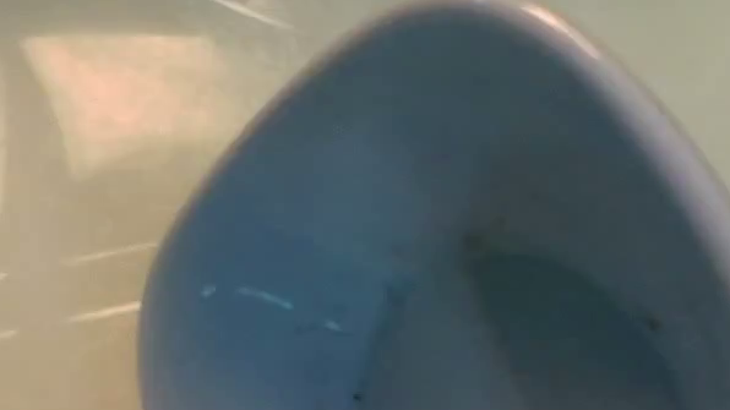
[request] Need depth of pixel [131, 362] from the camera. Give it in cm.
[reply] about 33.3 cm
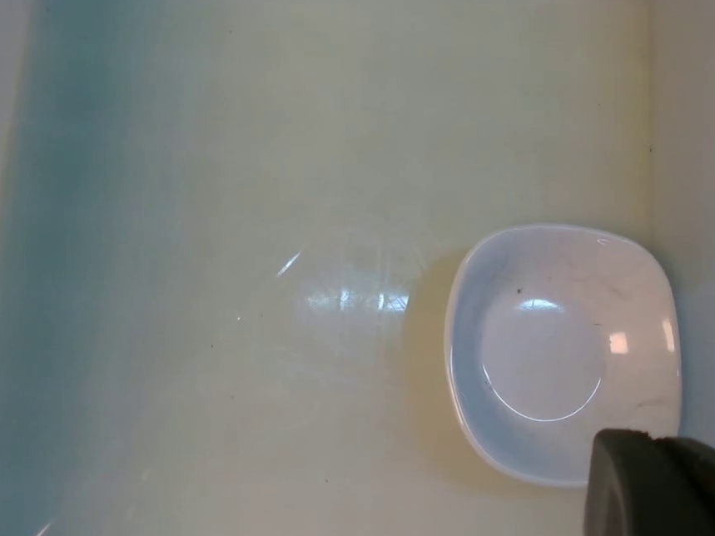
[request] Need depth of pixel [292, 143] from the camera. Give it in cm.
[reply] about 36.8 cm
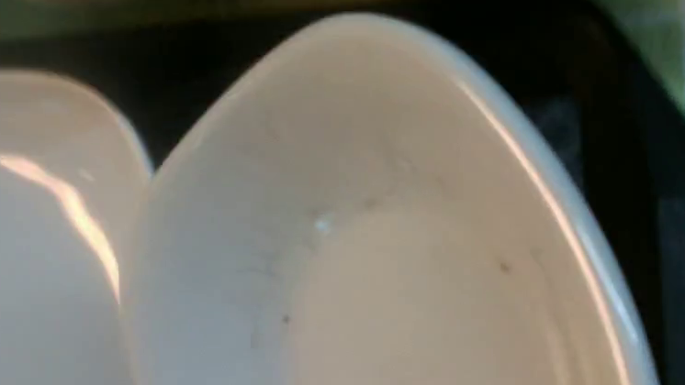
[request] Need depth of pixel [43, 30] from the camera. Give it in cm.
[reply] about 28.6 cm
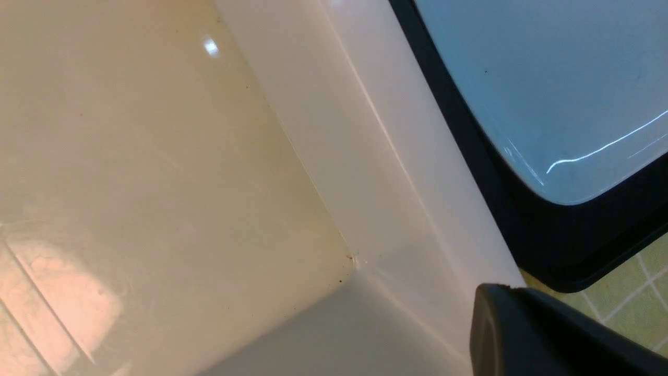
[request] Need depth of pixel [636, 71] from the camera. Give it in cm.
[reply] about 31.1 cm
